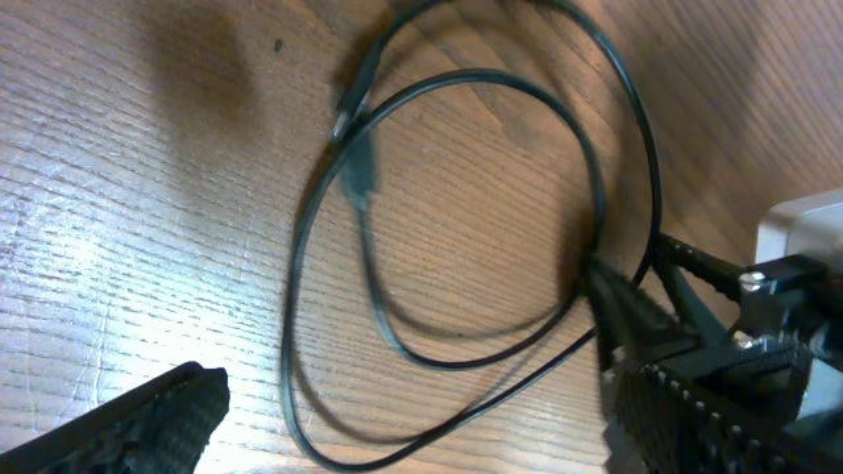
Ignoring left-right and up-down, how far ahead of the fingers along the approach axis is the pale brown board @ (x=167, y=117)?
A: 133 mm
B: 67 mm

B

how much to move the arm left or right and up or down so it lines up with the pale brown board
A: right by 81 mm, then up by 47 mm
B: left by 81 mm, then down by 47 mm
C: right by 81 mm, then down by 47 mm
D: left by 81 mm, then up by 47 mm

D

